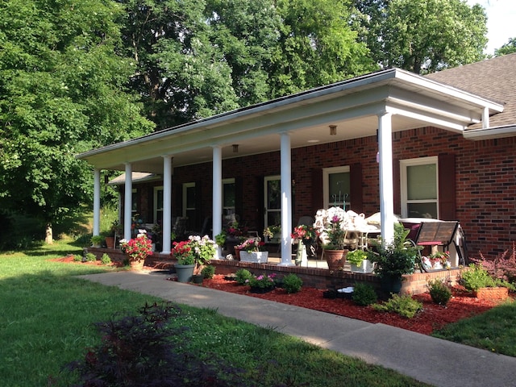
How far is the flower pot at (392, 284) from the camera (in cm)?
611.7
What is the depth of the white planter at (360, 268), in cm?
695.3
